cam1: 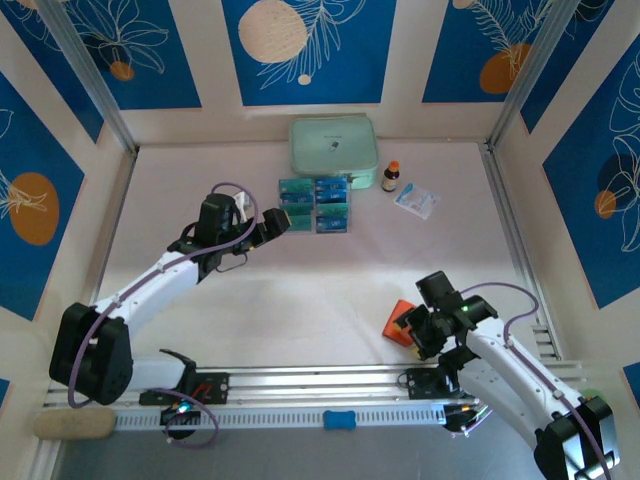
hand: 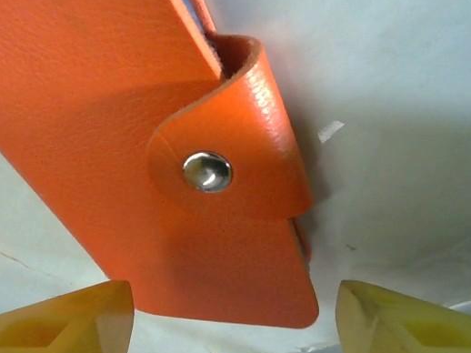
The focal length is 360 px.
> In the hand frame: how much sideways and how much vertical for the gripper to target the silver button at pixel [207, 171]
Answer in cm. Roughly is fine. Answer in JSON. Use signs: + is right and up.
{"right_cm": -1, "up_cm": 4}
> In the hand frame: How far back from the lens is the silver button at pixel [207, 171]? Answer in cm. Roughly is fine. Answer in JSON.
{"value_cm": 7}
